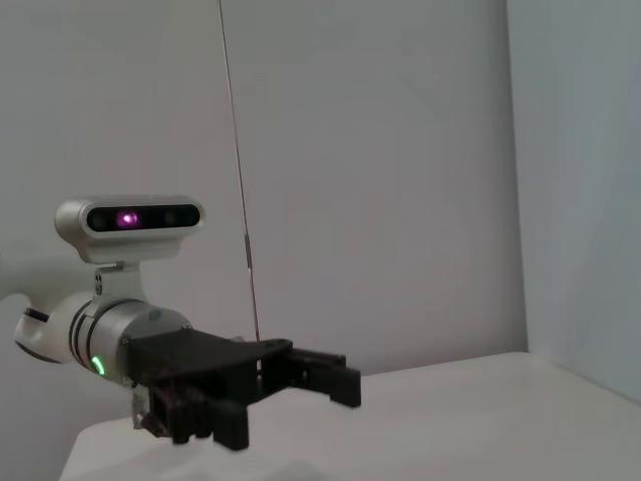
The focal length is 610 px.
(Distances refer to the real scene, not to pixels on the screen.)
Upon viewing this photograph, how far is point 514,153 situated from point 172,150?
1.412ft

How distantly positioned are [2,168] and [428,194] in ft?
1.65

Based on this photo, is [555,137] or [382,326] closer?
[555,137]

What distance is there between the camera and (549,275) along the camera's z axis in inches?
29.45

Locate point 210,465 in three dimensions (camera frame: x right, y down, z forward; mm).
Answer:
(-107, 220, 603)

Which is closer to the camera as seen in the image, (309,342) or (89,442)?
(89,442)

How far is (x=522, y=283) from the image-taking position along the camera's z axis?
82.8 centimetres

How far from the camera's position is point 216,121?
72.0 cm

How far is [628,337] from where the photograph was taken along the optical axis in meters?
0.64

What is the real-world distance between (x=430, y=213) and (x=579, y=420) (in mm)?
302

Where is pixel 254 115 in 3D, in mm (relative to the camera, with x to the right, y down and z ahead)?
(-78, -148, 728)

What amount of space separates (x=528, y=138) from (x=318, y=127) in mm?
255

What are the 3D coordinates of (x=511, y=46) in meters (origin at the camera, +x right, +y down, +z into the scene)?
(0.234, -0.238, 0.757)

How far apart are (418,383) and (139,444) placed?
13.00 inches

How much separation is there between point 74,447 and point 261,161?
38.1 centimetres

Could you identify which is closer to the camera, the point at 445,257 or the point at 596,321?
the point at 596,321

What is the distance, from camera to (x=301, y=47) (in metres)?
0.73

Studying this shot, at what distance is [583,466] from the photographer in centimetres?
53.3

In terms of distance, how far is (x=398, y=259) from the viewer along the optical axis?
793 millimetres

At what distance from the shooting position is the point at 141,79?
69.8cm

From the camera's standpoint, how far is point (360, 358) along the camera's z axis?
0.81m
